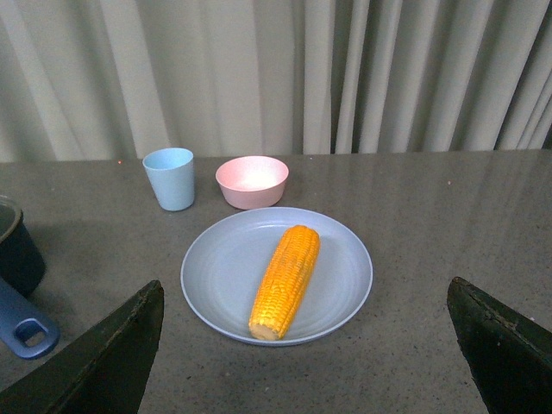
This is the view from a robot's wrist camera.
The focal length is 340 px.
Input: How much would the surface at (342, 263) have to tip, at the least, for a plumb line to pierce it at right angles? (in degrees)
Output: 20
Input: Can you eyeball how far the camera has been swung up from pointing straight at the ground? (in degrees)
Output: 57
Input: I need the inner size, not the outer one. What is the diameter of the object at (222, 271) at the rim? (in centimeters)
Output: 21
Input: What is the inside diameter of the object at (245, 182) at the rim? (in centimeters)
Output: 11
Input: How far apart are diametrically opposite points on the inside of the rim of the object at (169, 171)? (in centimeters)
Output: 7
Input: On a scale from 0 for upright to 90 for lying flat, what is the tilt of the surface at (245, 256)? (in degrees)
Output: 88
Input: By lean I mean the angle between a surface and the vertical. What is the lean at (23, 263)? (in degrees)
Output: 3
